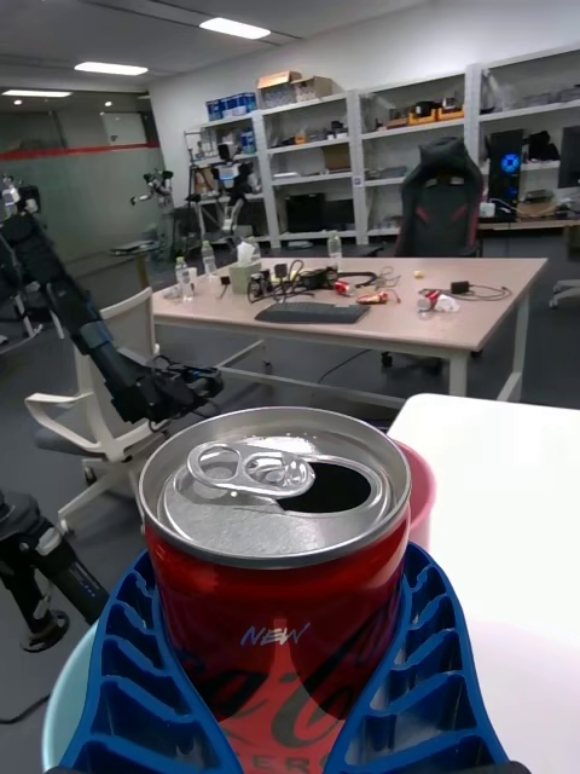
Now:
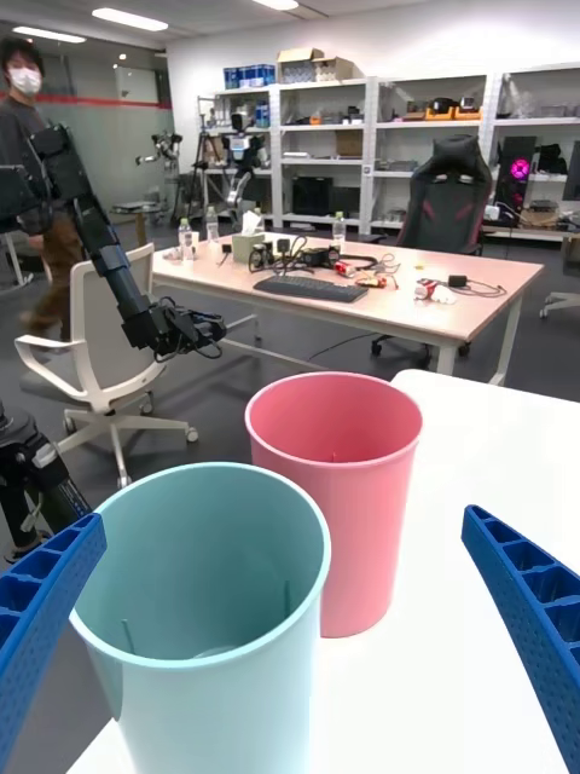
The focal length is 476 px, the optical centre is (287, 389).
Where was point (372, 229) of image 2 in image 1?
[370, 238]
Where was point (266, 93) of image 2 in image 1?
[249, 120]
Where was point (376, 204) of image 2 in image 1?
[371, 213]
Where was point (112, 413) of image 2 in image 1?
[129, 458]
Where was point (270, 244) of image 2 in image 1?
[267, 272]
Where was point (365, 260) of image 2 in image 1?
[364, 276]
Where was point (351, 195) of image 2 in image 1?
[344, 207]
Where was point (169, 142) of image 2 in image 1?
[161, 179]
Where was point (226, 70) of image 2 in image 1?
[208, 103]
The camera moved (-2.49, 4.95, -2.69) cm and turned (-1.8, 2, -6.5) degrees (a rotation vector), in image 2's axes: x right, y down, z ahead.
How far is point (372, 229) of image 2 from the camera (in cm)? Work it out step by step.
Match in image 1: (370, 238)
Lens distortion: small
Corrected for the turn = (370, 238) rotated by (1.8, -2, 6.5) degrees = (371, 232)
Shift in y = 232 - 229 = 3 px, too small to triangulate
Depth ≈ 682.4 cm
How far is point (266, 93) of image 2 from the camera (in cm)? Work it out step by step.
Match in image 1: (249, 120)
Lens distortion: small
Corrected for the turn = (249, 120) rotated by (1.8, -2, 6.5) degrees = (264, 96)
Shift in y = 96 - 93 = 3 px, too small to triangulate
Depth ≈ 671.3 cm
